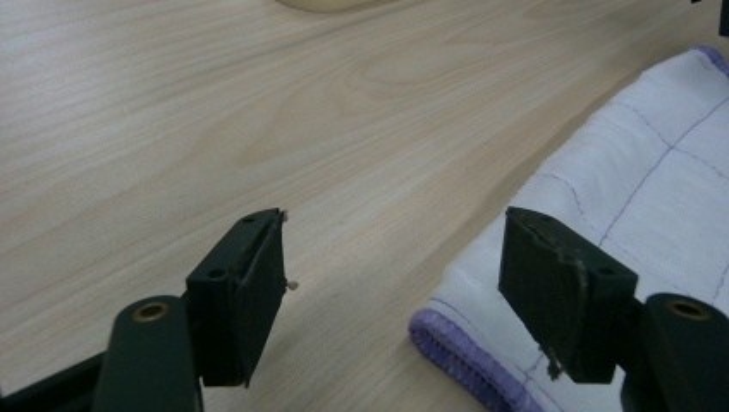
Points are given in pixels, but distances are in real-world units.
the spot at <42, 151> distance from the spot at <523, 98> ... 0.234 metres
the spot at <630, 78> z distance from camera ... 0.253 metres
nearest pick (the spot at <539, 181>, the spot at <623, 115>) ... The spot at <539, 181>
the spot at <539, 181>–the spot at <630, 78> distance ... 0.161 metres
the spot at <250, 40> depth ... 0.203 metres
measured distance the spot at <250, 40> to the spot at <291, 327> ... 0.158 metres
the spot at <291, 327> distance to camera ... 0.124 metres
